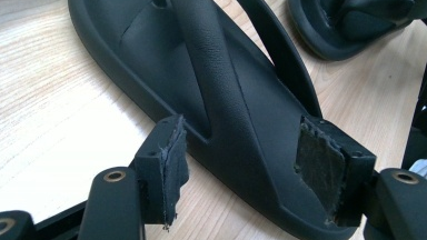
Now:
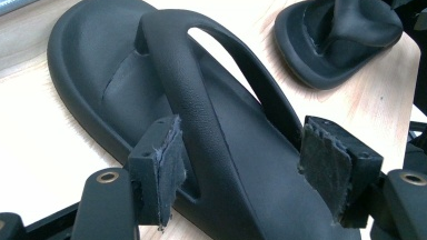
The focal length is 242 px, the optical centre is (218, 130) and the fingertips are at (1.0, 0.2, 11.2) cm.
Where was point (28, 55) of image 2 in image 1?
out of view
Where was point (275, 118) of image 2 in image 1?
[286, 77]
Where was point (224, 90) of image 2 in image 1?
[236, 47]
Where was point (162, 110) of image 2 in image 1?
[177, 60]
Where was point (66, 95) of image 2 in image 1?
[85, 35]
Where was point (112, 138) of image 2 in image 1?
[129, 76]
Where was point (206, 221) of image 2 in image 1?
[216, 162]
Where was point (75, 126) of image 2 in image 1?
[92, 68]
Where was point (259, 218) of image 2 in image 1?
[269, 164]
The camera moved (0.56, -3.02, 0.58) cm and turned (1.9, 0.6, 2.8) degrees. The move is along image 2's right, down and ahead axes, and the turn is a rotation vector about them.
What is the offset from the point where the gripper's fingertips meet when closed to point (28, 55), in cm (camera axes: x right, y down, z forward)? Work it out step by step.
Match in image 1: out of view, so can't triangulate
Depth by eye ≈ 16.9 cm
Right of the camera = (x - centre x) * depth / focal length = (28 - 218) * 16.9 / 242 = -13.3 cm
Down from the camera = (y - centre y) * depth / focal length = (55 - 130) * 16.9 / 242 = -5.2 cm
From the fingertips = (right, down, depth) - fingertips = (-13.3, -5.2, 16.9) - (1.0, 0.2, 11.2) = (-14.3, -5.4, 5.7) cm
Between the fingers? no
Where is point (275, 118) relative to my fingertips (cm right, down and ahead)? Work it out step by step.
Match in image 1: (286, 77)
Lens distortion: small
Corrected for the turn = (286, 77) rotated by (-1.9, -0.6, -2.8) degrees = (280, 82)
Parallax in y = 82 - 118 = -36 px
Pixels from centre = 82 - 130 = -48 px
Depth = (focal length * move down - pixels from centre * move ahead) / parallax = (242 * (-3.02) - (-48) * 0.58) / (-36) = (-730.84 - (-27.84)) / (-36) = -703 / (-36) = 19.5 cm
Right of the camera = (x - centre x) * depth / focal length = (275 - 218) * 19.5 / 242 = 4.6 cm
Down from the camera = (y - centre y) * depth / focal length = (118 - 130) * 19.5 / 242 = -1.0 cm
From the fingertips = (right, down, depth) - fingertips = (4.6, -1.0, 19.5) - (1.0, 0.2, 11.2) = (3.6, -1.2, 8.3) cm
Between the fingers? no
